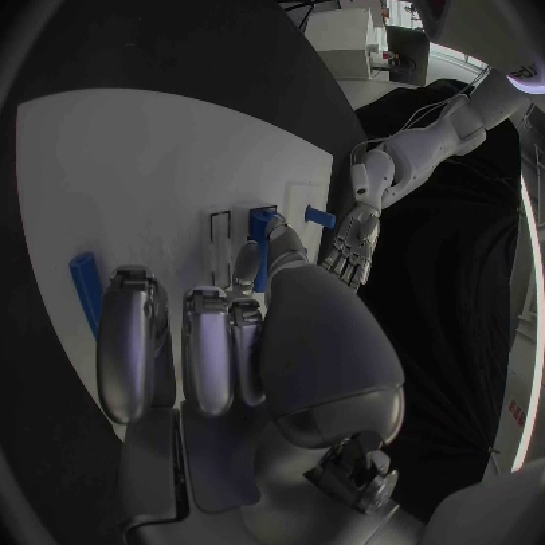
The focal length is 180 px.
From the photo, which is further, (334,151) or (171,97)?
(334,151)

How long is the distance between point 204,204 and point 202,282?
52 millimetres

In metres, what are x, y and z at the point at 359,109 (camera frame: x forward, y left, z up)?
(1.140, -0.697, 1.049)

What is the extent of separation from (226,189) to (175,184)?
48mm

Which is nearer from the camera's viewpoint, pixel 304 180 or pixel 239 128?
pixel 239 128

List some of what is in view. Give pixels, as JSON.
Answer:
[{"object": "blue cylinder", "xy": [83, 290]}, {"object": "blue block", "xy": [262, 240]}]

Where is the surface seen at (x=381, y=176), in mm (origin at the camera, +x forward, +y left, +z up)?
(314, -224, 157)

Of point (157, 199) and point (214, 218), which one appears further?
point (214, 218)

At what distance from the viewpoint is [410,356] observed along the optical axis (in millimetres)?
679

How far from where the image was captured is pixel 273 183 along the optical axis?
0.650ft

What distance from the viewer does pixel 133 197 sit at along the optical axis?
0.087m

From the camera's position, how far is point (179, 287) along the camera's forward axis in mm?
131

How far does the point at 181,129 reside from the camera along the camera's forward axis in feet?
0.326

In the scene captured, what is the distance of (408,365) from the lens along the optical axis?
69.6 cm

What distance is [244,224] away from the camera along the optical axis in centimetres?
17.2

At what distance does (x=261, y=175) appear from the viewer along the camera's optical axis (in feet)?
0.584

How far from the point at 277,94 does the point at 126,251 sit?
0.621 ft

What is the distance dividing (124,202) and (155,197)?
0.021 meters
